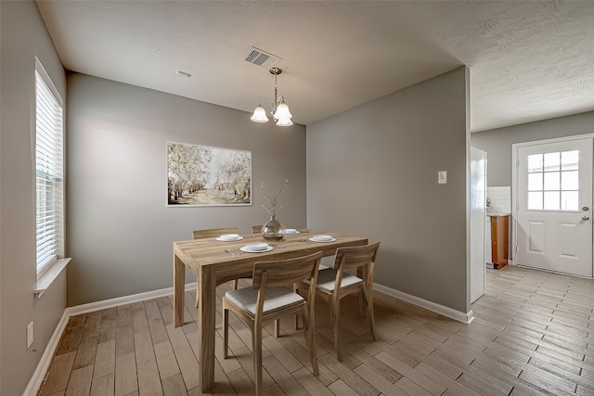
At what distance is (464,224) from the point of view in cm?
241

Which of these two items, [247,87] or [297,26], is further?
[247,87]

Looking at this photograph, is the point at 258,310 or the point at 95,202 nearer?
the point at 258,310

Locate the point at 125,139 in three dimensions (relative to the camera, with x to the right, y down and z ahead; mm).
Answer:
(-1941, -663, 2791)

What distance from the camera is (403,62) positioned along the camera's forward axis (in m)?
2.37

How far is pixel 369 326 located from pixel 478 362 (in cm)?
77

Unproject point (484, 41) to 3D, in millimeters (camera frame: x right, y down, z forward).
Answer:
(1546, -1290, 2025)

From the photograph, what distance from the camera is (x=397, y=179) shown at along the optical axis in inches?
119

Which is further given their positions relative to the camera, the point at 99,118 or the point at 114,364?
the point at 99,118

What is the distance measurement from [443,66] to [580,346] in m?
2.66

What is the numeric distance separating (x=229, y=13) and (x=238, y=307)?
2.05 metres

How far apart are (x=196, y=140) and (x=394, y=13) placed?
2.58m

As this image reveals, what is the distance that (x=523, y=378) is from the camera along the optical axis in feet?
5.37

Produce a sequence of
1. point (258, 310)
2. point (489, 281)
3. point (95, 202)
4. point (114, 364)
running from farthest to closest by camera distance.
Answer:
1. point (489, 281)
2. point (95, 202)
3. point (114, 364)
4. point (258, 310)

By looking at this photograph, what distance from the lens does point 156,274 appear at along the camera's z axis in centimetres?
299

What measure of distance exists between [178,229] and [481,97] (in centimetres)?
423

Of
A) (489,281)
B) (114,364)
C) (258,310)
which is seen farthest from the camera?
(489,281)

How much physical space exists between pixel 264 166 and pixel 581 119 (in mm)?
4781

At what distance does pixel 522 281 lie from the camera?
3.52 metres

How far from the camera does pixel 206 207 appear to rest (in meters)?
3.35

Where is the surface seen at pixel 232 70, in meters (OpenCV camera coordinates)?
(-0.65, -1.30, 2.50)

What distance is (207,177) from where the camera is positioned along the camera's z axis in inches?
131

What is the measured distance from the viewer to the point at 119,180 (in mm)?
2754
